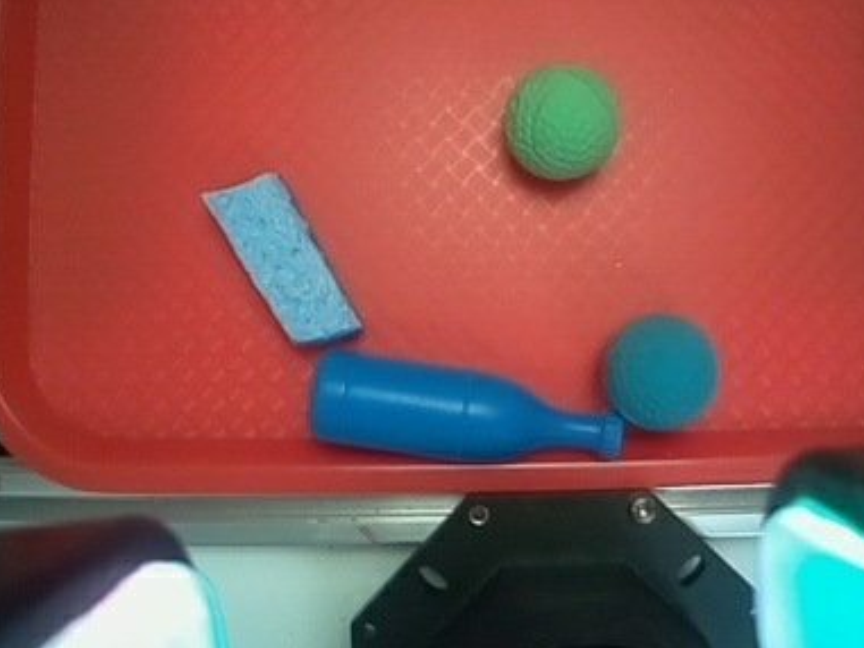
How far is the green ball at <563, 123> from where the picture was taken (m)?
0.264
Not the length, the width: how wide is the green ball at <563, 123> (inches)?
1.6
